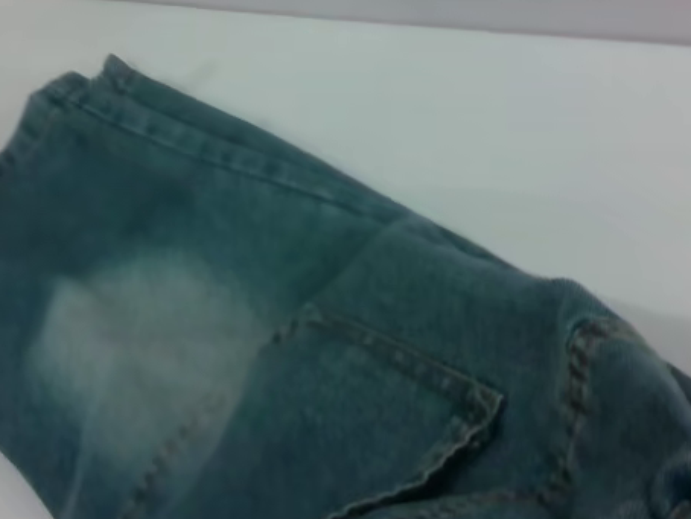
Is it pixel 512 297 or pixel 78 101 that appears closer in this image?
pixel 512 297

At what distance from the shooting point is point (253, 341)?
1.336ft

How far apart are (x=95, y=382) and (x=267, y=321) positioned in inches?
3.35

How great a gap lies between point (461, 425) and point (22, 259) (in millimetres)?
265

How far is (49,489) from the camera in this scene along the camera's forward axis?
1.336 ft

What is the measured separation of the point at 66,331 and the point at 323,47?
0.201 metres

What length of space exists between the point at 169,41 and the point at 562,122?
0.838ft

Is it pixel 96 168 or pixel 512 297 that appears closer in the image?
pixel 512 297

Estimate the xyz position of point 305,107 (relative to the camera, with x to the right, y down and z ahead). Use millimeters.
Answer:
(-21, -80, 481)

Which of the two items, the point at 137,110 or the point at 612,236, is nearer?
the point at 612,236

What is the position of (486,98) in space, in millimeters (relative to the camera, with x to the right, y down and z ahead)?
(67, -76, 437)

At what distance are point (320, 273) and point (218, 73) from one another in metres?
0.164

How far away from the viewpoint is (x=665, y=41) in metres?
0.407

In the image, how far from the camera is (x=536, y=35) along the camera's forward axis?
1.439 feet

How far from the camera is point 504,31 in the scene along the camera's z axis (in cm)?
44.6

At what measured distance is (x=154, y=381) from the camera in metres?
0.411

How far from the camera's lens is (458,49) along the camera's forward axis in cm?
45.6

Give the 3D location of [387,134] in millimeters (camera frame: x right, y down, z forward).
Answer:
(21, -61, 450)

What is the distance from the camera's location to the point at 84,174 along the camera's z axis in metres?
0.516

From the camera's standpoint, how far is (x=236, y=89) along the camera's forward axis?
1.668 ft
